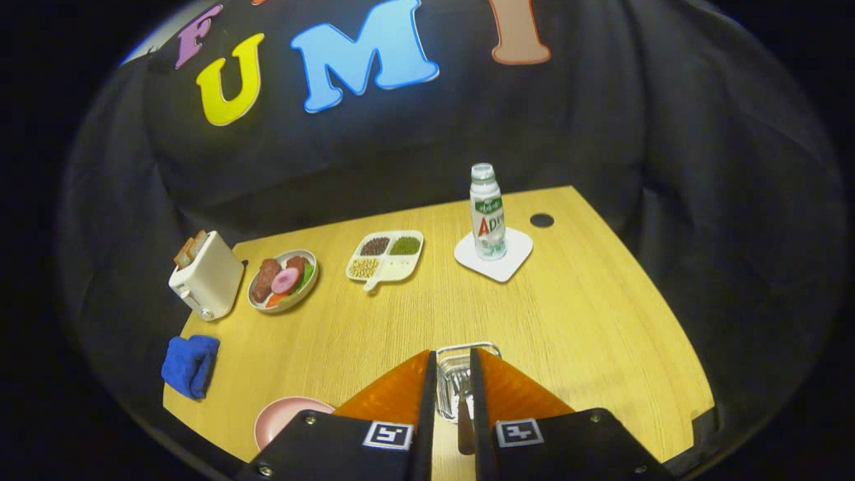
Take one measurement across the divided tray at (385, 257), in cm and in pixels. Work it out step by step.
Actual size ≈ 17.7 cm
Edges: (346, 270), (422, 245)
Size in pixels = sqrt((422 - 346)^2 + (270 - 245)^2) = 80 px
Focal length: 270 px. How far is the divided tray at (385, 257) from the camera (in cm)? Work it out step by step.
Depth = focal length * actual size / size in pixels = 270 * 17.7 / 80 = 59.7 cm
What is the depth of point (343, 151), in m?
0.65
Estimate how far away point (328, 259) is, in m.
0.62
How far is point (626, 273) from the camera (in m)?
0.45
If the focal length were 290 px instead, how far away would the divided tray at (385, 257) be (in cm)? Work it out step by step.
Depth = focal length * actual size / size in pixels = 290 * 17.7 / 80 = 64.2 cm
